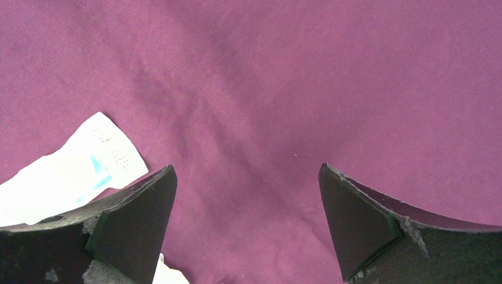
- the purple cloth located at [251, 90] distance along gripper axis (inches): 3.5
